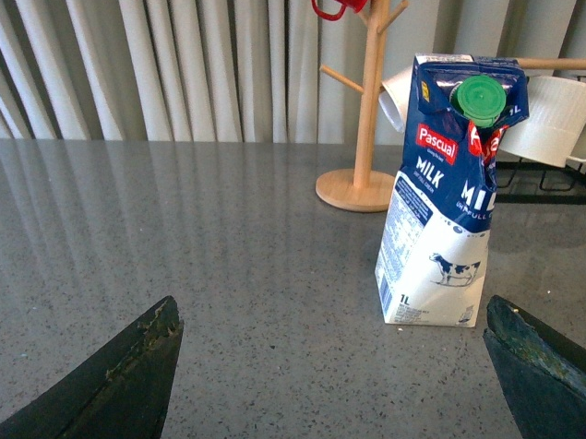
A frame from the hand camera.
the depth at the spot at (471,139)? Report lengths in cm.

22 cm

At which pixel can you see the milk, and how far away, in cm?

(448,186), 24 cm

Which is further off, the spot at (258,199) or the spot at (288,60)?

The spot at (288,60)

